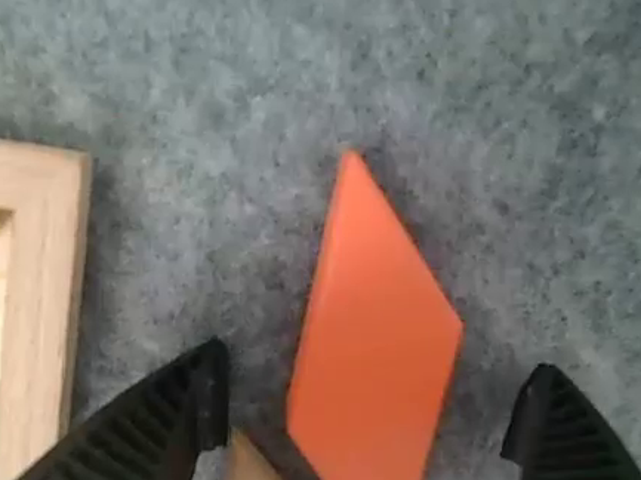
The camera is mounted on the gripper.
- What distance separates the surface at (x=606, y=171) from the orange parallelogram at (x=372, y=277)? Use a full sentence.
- Measured point to point, the surface at (x=606, y=171) and the orange parallelogram at (x=372, y=277) are 4.5cm apart.
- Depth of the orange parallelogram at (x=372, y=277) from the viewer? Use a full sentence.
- Looking through the camera, the orange parallelogram at (x=372, y=277) is about 10.4cm away.
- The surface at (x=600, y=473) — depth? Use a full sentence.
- From the viewpoint of this photo, the surface at (x=600, y=473) is 9.4cm away.
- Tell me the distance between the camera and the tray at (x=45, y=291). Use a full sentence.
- Measured from the camera, the tray at (x=45, y=291) is 9.8cm away.
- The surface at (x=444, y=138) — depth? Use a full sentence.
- From the lens, the surface at (x=444, y=138) is about 11.3cm away.
